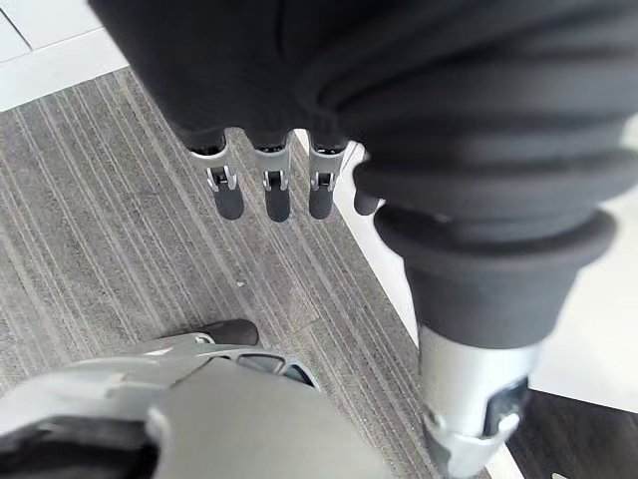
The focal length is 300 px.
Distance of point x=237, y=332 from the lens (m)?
It's about 0.567 m away.
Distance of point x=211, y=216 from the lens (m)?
It's about 0.590 m away.
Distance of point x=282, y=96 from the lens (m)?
It's about 0.075 m away.
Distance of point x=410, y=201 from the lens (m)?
It's about 0.065 m away.
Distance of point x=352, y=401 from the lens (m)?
It's about 0.619 m away.
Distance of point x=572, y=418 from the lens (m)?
It's about 0.328 m away.
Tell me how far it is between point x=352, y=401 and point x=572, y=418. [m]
My estimate is 0.385 m.
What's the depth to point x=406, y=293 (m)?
The depth is 0.563 m.
